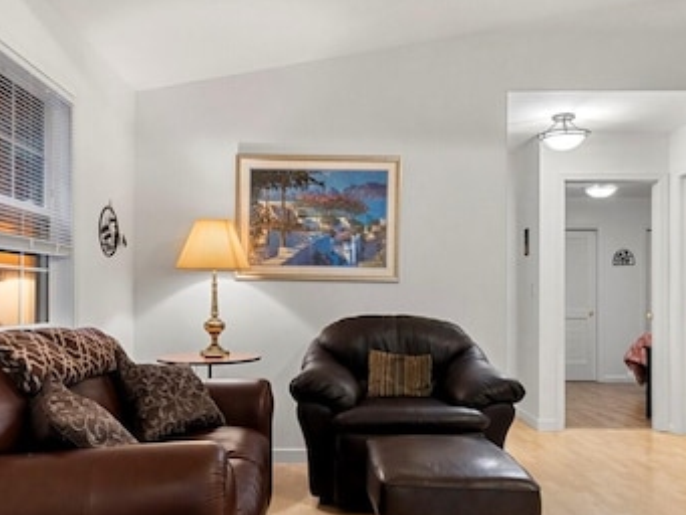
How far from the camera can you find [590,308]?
8685mm

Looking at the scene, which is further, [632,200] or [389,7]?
[632,200]

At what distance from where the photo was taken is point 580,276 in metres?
8.71

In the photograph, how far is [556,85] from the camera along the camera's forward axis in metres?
4.53

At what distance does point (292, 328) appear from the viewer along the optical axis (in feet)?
14.4

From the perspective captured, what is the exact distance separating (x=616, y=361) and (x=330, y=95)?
5.86 meters

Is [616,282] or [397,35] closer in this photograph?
[397,35]

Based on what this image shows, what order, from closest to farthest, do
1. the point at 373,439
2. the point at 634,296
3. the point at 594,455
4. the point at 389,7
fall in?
the point at 373,439 → the point at 389,7 → the point at 594,455 → the point at 634,296

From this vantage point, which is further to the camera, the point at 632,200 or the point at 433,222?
the point at 632,200

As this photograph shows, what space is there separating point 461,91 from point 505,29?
498mm

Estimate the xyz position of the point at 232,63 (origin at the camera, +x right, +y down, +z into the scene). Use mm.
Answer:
(-683, -1191, 4201)

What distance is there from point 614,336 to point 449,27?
5.62 m

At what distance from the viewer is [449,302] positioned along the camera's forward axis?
4452 mm

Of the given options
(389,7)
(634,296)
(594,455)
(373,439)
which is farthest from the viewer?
(634,296)

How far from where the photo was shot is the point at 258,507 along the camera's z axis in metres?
2.32

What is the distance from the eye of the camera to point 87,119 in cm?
353

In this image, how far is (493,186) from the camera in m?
4.50

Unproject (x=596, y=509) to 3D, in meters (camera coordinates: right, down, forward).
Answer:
(1.26, 1.26, 3.39)

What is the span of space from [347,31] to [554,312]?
2760 millimetres

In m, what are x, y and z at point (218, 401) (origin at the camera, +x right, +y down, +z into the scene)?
(-0.56, 0.65, 3.03)

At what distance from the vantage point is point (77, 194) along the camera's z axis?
3372 mm

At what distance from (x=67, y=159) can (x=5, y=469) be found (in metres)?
2.07

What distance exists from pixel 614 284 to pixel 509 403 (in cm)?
592
